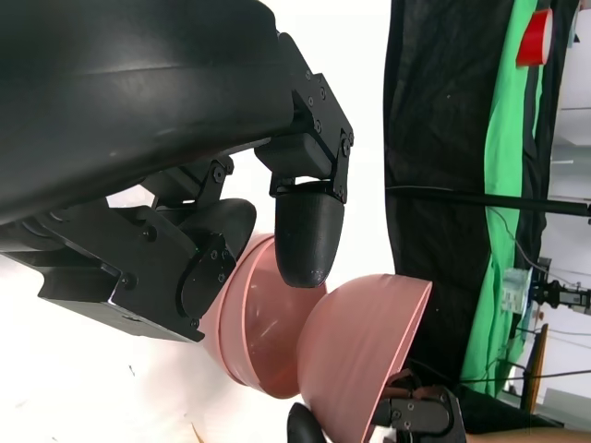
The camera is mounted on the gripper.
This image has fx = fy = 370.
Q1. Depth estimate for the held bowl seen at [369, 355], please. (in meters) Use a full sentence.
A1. The distance between the lens and the held bowl seen at [369, 355] is 0.191 m.

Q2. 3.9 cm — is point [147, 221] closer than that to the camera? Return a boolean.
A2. False

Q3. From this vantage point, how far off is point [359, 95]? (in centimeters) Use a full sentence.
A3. The range from the camera to point [359, 95] is 46.7 cm.

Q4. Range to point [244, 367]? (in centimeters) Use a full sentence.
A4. Seen from the camera, point [244, 367] lies at a depth of 23.2 cm.

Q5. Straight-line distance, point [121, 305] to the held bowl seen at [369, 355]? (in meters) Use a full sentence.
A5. In the real scene, point [121, 305] and the held bowl seen at [369, 355] are separated by 0.144 m, point to point.

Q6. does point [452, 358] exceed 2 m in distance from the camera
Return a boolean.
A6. False

